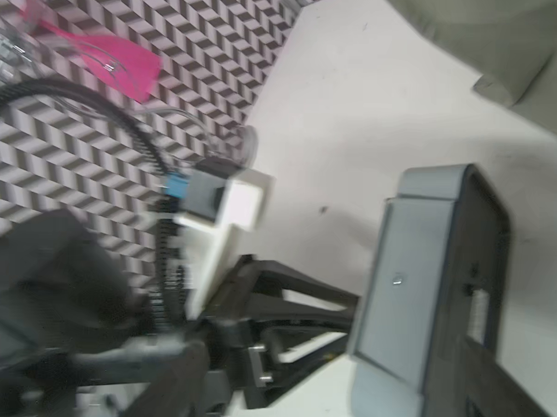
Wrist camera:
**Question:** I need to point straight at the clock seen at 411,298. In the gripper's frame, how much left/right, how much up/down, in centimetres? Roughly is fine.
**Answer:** Move 6 centimetres to the right and 4 centimetres down.

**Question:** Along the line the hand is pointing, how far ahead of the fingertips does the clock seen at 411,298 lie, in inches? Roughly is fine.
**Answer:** The clock seen at 411,298 is 2 inches ahead.

